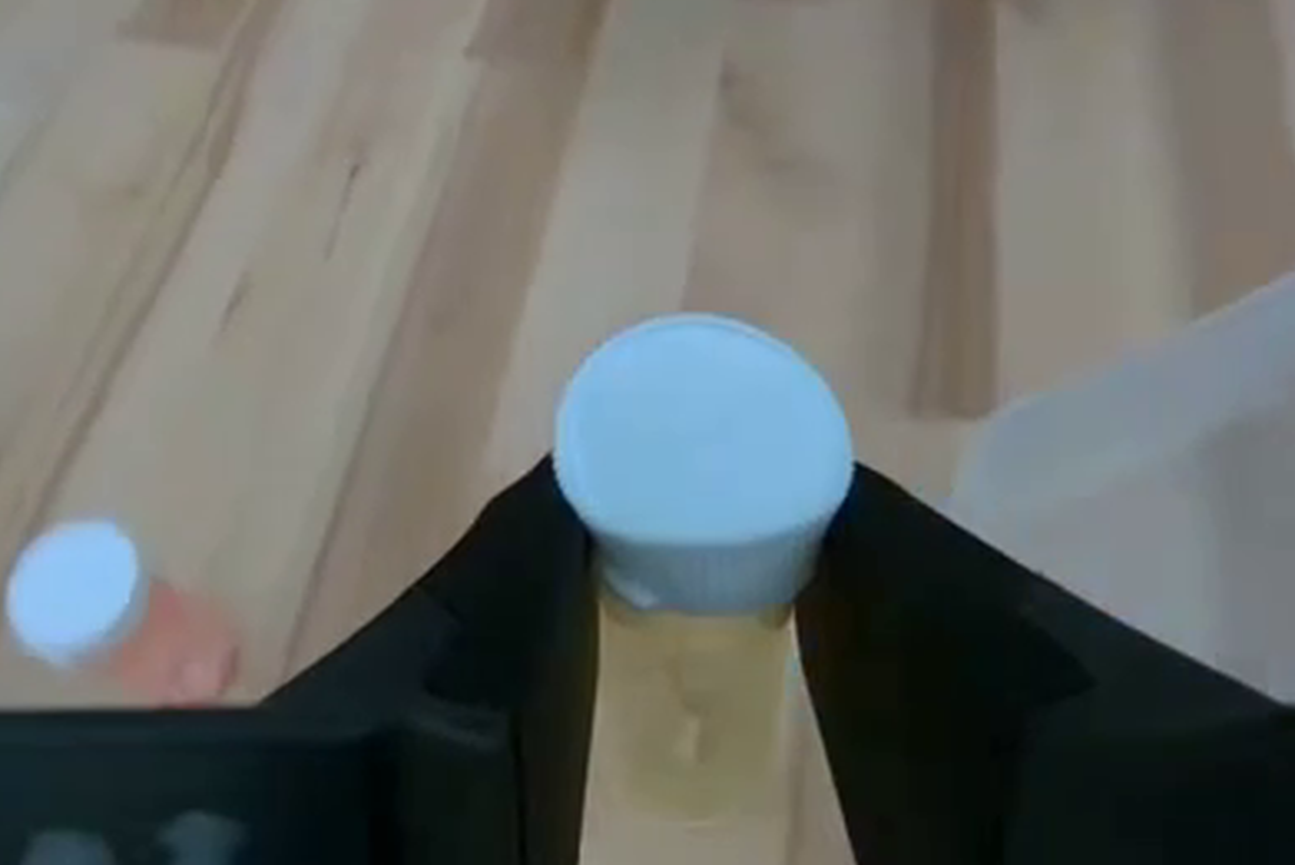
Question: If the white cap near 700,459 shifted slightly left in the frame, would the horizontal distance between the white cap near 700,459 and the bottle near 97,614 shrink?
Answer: Yes.

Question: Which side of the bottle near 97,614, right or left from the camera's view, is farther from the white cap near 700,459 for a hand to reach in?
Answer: Left.

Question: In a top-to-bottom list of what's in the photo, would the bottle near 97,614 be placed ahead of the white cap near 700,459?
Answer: No.

